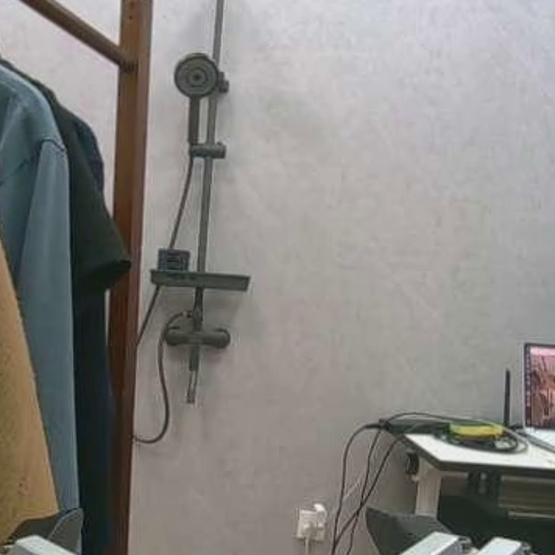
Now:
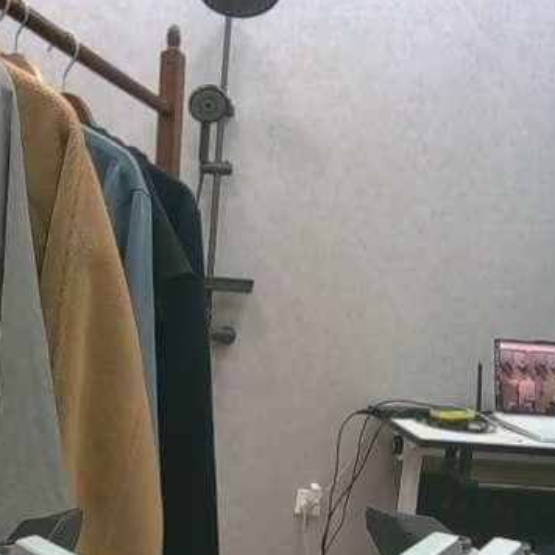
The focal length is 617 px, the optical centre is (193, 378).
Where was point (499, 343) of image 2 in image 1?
[530, 348]
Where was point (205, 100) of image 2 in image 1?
[193, 71]
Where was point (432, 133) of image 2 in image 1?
[452, 110]
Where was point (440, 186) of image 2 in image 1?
[461, 170]
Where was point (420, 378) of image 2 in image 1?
[438, 386]
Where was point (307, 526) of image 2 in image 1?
[311, 552]
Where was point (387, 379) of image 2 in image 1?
[400, 388]
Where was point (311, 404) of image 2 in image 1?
[314, 416]
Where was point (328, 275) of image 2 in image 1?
[334, 270]
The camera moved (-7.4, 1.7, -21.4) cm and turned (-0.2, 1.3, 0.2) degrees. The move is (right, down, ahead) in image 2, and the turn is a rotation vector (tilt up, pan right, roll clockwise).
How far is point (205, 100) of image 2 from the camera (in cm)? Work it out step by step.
In image 1: (193, 71)
Lens distortion: small
With the camera's turn undone = (193, 71) rotated by (0.2, -1.3, -0.2) degrees = (178, 68)
Parallax in y = 68 - 100 = -32 px
Pixels from centre = 68 - 378 = -310 px
Depth = (focal length * move down - pixels from centre * move ahead) / parallax = (617 * 1.7 - (-310) * (-21.4)) / (-32) = (1048.9 - 6634) / (-32) = -5585.1 / (-32) = 174.5 cm
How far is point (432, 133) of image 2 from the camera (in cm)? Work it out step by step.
In image 1: (452, 110)
Lens distortion: small
With the camera's turn undone = (452, 110) rotated by (0.2, -1.3, -0.2) degrees = (435, 109)
Parallax in y = 109 - 133 = -24 px
Pixels from centre = 109 - 378 = -269 px
Depth = (focal length * move down - pixels from centre * move ahead) / parallax = (617 * 1.7 - (-269) * (-21.4)) / (-24) = (1048.9 - 5756.6) / (-24) = -4707.7 / (-24) = 196.2 cm
